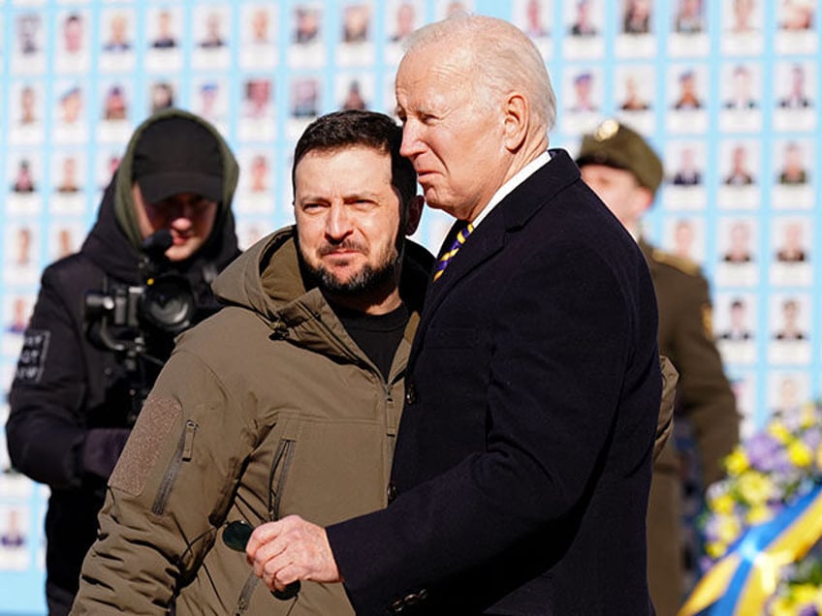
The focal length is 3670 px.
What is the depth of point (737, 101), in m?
11.422
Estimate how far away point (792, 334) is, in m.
11.336
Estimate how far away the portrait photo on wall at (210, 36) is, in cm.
1229.7
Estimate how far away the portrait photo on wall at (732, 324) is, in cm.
1143.0
